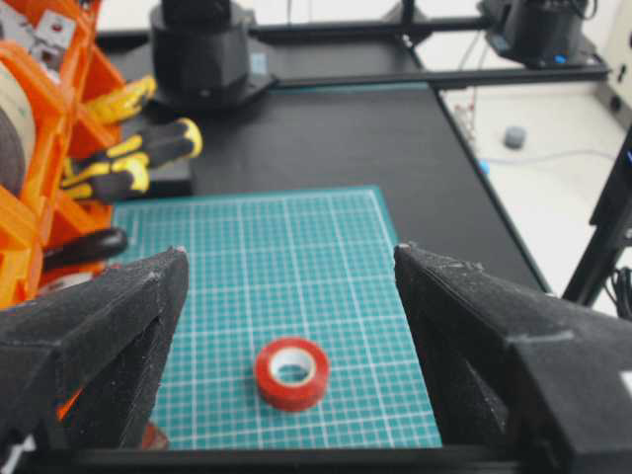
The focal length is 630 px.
Guess how far the roll at 291,371 is from the lens. (in centimetres) Leave out the unit.

52.8

Give the depth of point 167,265 relative to the camera. (in centimetres) Leave out the unit.

14.2

Would you say point 601,149 is behind point 182,28, depth-wise, from the camera's view? Answer yes or no.

Yes.

Seen from the camera, which is farther off, point 145,135 or point 137,288?

point 145,135

